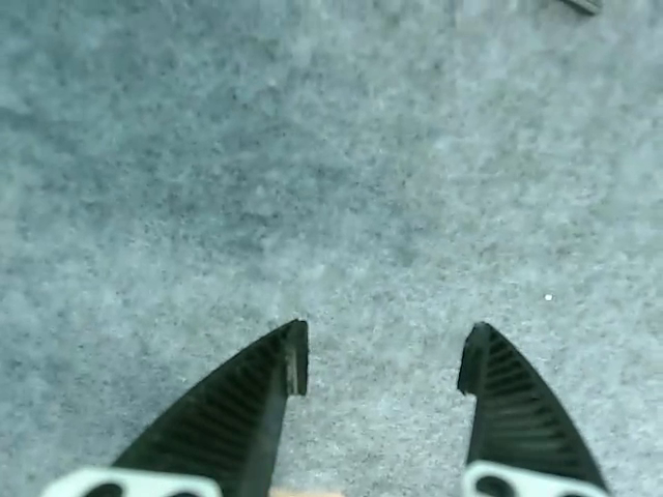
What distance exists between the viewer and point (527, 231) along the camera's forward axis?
0.141 metres

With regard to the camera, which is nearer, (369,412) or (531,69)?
(531,69)

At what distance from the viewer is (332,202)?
0.450 feet

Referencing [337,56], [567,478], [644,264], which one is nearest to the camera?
[567,478]

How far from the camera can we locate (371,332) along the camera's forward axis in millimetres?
152

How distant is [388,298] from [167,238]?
0.231 feet

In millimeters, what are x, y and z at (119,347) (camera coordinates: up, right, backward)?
(-32, -74, -154)

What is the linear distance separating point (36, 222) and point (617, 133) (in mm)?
169

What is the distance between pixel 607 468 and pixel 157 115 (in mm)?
193

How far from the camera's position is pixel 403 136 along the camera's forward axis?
131mm

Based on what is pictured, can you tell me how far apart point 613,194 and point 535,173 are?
0.024 m

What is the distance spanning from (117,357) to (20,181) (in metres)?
0.062

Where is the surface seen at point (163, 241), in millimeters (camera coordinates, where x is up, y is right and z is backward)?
(2, -55, -142)

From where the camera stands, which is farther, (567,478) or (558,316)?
(558,316)

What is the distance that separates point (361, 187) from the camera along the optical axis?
0.136 metres

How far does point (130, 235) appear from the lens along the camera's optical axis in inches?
5.54

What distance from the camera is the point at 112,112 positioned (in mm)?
129

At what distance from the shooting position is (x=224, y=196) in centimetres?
13.7

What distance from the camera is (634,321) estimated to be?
15.2cm

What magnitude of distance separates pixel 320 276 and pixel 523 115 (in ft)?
0.245

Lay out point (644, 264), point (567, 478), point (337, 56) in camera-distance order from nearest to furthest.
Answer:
point (567, 478) < point (337, 56) < point (644, 264)

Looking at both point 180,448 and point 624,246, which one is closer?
point 180,448

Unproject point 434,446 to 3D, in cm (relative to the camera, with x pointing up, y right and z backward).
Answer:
(-7.1, 3.2, -16.8)
